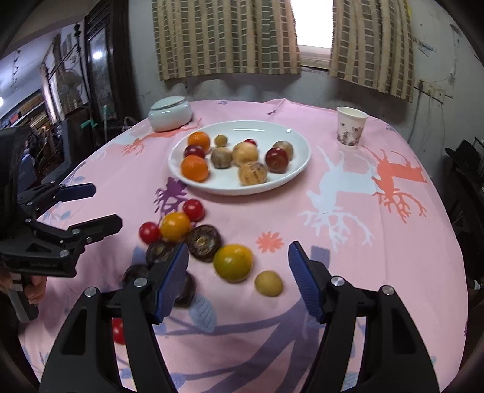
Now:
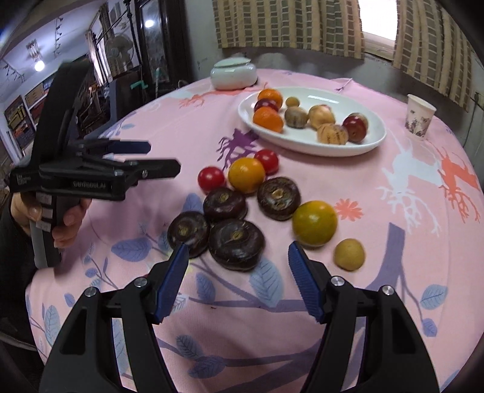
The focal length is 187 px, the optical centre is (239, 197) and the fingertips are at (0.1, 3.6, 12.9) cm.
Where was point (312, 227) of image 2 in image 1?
[227, 269]
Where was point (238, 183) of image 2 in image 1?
[169, 236]
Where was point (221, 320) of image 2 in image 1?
[174, 346]
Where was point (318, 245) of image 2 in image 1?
[239, 280]
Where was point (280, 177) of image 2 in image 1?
[203, 225]
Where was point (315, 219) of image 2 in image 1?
[229, 262]
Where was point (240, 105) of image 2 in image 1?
[171, 153]
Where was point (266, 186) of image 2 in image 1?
[191, 235]
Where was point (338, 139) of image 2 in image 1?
[256, 178]
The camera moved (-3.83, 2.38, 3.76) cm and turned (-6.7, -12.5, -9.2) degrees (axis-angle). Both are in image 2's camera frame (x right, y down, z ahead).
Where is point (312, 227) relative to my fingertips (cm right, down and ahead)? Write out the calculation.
In image 1: (227, 269)
Lens distortion: too large to triangulate
Estimated depth ≈ 13.2 cm
Right of the camera ≈ 5.5 cm
Down from the camera ≈ 2.3 cm
From the fingertips = (right, down, depth) - fingertips = (5.5, 2.3, 13.2) - (0.1, 3.6, 12.9) = (5.4, -1.3, 0.3) cm
Is that point where the fingertips would close? no
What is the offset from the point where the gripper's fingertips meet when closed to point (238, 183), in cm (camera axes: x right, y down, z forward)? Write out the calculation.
In image 1: (169, 236)
Lens distortion: too large to triangulate
Estimated depth ≈ 18.0 cm
Right of the camera = (x - centre x) × depth / focal length = (238 - 239) × 18.0 / 187 = -0.1 cm
Down from the camera = (y - centre y) × depth / focal length = (183 - 197) × 18.0 / 187 = -1.3 cm
From the fingertips = (right, down, depth) - fingertips = (-0.1, -1.3, 18.0) - (0.1, 3.6, 12.9) = (-0.2, -4.9, 5.1) cm
Is that point where the fingertips would close? no
